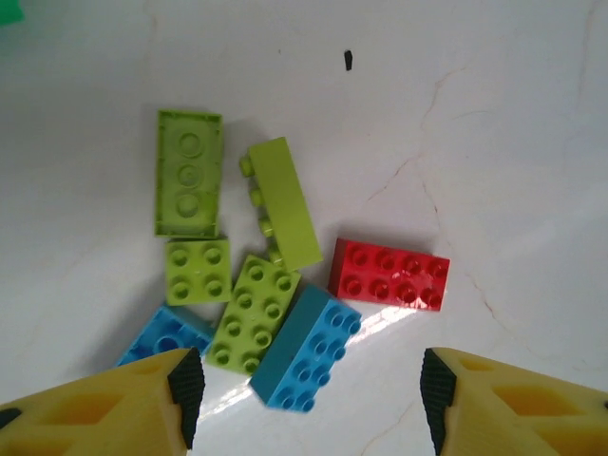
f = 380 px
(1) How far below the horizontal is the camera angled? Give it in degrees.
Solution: 78 deg
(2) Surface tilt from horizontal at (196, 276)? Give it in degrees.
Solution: 3 deg
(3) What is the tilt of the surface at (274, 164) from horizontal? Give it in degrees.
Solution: 1 deg
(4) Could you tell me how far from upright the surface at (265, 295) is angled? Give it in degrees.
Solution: 86 deg
